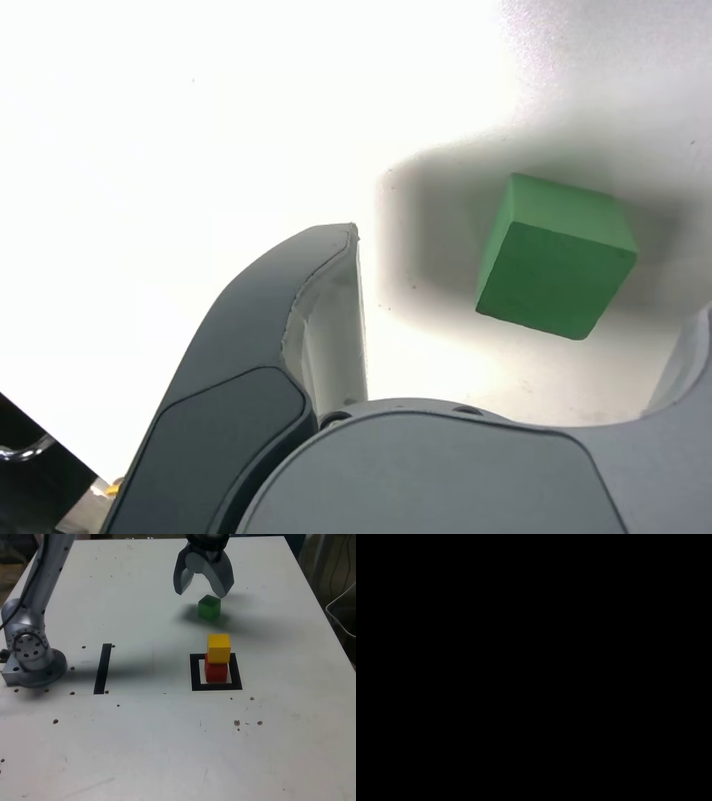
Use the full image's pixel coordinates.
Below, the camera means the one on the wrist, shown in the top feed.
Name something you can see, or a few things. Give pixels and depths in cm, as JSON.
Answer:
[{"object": "green cube", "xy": [556, 269], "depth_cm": 13.7}]

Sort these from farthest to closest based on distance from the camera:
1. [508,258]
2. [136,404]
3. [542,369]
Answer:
[136,404]
[542,369]
[508,258]

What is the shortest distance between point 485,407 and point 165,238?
7.96 inches

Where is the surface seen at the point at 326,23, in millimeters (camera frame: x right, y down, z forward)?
(-9, -87, 153)

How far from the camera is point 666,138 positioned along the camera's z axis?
0.473 feet

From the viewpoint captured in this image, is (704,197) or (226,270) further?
(226,270)

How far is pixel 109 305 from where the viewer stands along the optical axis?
292 mm

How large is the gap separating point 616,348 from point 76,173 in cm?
28.5

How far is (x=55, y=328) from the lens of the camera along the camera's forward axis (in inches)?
13.01

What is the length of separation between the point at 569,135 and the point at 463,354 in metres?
0.120

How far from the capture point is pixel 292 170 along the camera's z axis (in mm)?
192

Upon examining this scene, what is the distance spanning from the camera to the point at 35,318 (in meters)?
0.331

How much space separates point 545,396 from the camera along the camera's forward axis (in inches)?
8.92

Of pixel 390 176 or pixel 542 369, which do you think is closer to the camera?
pixel 390 176

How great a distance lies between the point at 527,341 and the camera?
0.209 m

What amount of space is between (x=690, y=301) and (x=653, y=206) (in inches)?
1.90

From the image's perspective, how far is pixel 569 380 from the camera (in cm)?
21.6

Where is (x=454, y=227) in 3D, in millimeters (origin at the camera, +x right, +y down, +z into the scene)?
(43, -17, 186)
